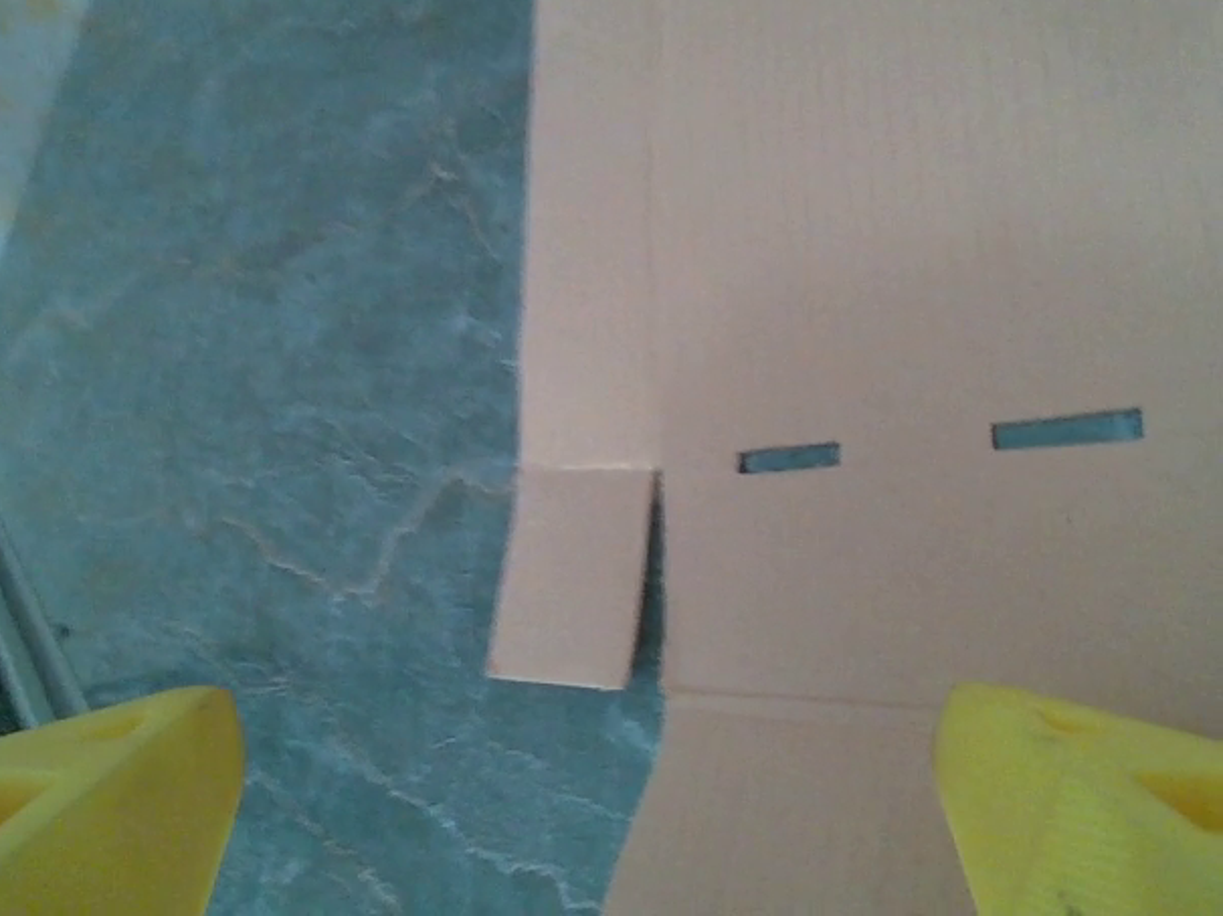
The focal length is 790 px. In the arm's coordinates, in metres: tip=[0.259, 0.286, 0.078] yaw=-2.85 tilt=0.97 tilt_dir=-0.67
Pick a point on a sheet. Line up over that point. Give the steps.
Sheet: at (858, 249)
Spot straight below the gripper: (804, 701)
Gap right in the image ≈ 0.019 m
Gap up in the image ≈ 0.080 m
Image right, in the arm's axes = (cos(yaw), sin(yaw)) = (cos(-2.85), sin(-2.85)) = (-0.958, -0.287)
Image up, in the arm's axes = (-sin(yaw), cos(yaw)) = (0.287, -0.958)
Move = gap right * image right + gap up * image up = 0.019 * (-0.958, -0.287) + 0.080 * (0.287, -0.958) = (0.005, -0.082) m
New position = tip + move = (0.259, 0.286) + (0.005, -0.082) = (0.264, 0.204) m
Length of the move = sqrt(0.005^2 + (-0.082)^2) = 0.082 m
Lined up before the move (within 0.02 m)? 0.082 >= 0.02, so no
